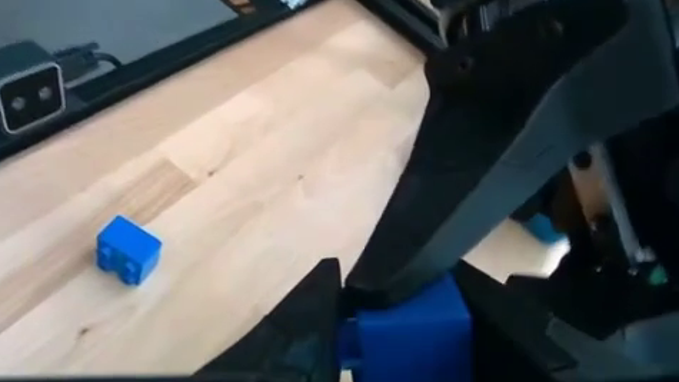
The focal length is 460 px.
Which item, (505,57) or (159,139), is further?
(159,139)

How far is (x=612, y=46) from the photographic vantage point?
0.310 feet

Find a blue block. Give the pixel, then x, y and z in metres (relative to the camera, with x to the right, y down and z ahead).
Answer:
[412,352], at (0.013, 0.028, 0.079)

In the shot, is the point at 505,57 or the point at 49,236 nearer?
the point at 505,57

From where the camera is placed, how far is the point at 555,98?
9.8cm

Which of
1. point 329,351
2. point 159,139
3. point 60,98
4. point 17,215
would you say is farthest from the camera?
point 159,139

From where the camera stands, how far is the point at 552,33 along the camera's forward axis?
0.104 metres

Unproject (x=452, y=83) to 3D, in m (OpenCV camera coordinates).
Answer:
(0.031, -0.029, 0.129)

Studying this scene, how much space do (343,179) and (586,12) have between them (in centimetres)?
33.1

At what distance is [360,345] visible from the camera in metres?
0.080

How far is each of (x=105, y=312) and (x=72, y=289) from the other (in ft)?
0.080

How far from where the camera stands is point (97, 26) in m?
0.416

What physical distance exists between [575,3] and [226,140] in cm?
33.0

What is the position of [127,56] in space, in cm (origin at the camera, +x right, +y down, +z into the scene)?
(-18.4, -11.7, 40.6)

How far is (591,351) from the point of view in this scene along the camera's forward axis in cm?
6.2

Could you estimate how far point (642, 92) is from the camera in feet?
0.317

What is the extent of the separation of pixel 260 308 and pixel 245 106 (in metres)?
0.196

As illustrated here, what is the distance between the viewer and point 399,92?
1.789ft
